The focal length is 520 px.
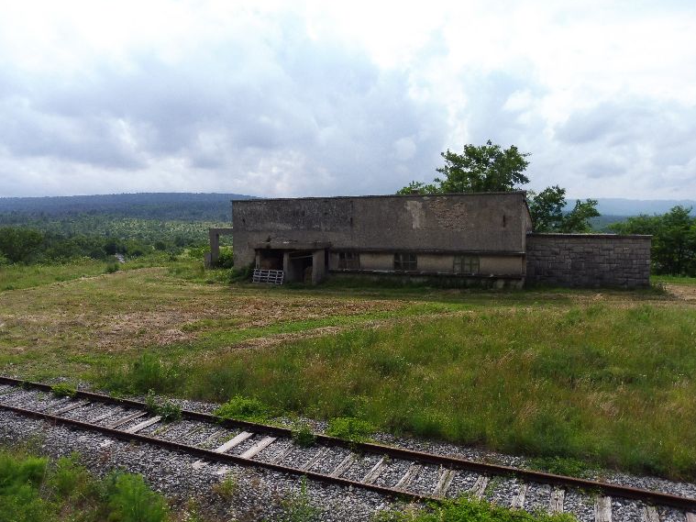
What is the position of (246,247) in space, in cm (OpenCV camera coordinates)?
(-545, -74, 2758)

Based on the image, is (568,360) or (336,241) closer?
(568,360)

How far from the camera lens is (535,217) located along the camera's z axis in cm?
3480

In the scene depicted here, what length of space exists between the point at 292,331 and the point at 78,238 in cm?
6519

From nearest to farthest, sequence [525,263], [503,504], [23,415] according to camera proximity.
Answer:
[503,504]
[23,415]
[525,263]

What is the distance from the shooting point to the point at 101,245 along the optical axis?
67132mm

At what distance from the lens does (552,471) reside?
6.60 m

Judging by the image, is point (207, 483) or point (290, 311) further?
point (290, 311)

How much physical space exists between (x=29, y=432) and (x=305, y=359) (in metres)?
5.08

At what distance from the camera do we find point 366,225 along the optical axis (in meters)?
24.5

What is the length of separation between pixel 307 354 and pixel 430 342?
9.40ft

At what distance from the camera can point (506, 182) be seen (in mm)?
34380

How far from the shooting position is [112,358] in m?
12.3

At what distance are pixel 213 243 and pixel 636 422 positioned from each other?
26692mm

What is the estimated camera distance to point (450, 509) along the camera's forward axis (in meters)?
5.63

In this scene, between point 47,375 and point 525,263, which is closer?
point 47,375

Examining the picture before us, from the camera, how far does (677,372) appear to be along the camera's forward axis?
32.5 ft

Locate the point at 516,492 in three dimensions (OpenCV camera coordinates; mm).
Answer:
(2019, 2764, 6173)

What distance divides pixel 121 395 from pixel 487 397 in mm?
6657

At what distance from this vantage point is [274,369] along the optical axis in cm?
1042

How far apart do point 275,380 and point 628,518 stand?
19.9 ft

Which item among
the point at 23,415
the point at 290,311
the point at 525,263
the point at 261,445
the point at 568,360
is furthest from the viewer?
the point at 525,263

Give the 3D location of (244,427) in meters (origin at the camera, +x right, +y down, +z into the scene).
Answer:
(-1.62, 2.62, 8.11)
